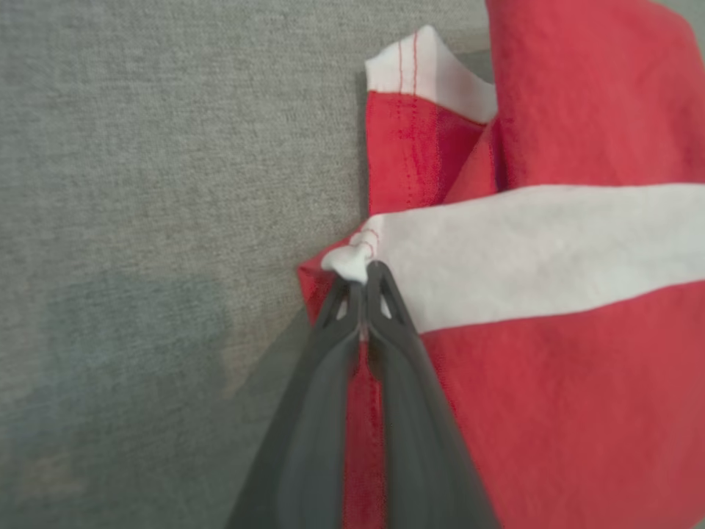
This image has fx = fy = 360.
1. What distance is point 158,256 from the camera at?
~9.2 cm
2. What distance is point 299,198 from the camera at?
~10.8 cm
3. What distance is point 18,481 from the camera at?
~7.6 cm
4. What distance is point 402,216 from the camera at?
~10.6 cm
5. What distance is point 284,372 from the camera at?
~10.1 cm
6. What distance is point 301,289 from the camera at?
~10.5 cm
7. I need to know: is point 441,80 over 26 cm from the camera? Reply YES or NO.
NO
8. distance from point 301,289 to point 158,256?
~3.9 cm
